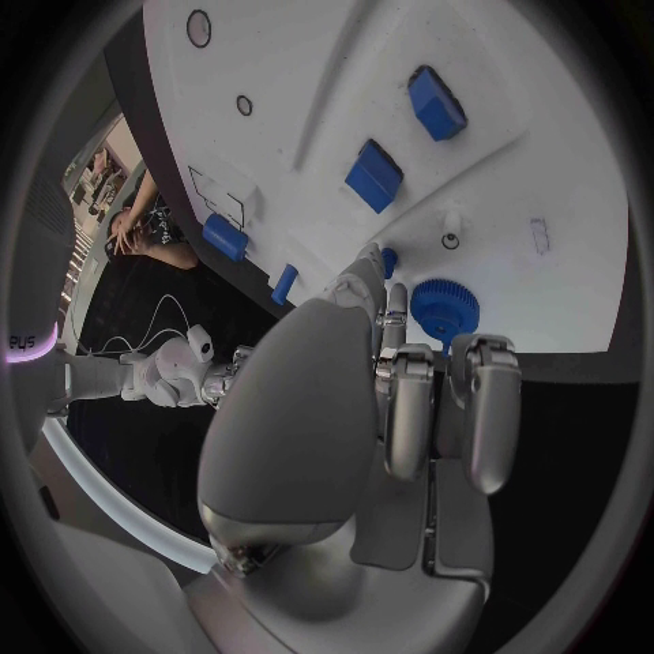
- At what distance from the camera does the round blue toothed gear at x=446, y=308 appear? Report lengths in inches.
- around 5 inches
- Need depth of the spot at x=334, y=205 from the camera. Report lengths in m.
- around 0.12 meters
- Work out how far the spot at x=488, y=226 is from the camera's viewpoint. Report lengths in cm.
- around 8 centimeters
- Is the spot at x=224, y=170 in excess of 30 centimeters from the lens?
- no
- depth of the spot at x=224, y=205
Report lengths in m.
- around 0.16 meters
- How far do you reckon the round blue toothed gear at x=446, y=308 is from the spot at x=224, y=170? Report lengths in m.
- around 0.22 meters
